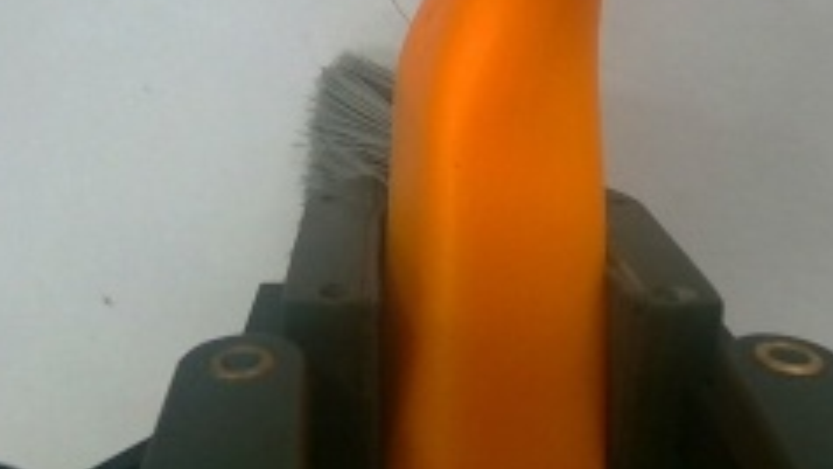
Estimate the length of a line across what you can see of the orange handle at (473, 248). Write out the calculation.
Physical size ≈ 2.2 cm
Endpoints: (391, 242), (600, 258)
Apparent size = √((600 - 391)² + (258 - 242)²) = 210 px
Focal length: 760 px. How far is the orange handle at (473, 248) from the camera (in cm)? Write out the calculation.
Distance = focal length · physical size / apparent size = 760 · 2.2 / 210 = 8.0 cm
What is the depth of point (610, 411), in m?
0.080
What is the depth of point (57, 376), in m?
0.153
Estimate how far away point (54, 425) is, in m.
0.151
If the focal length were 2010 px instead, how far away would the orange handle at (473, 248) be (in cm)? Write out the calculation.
Distance = focal length · physical size / apparent size = 2010 · 2.2 / 210 = 21.1 cm
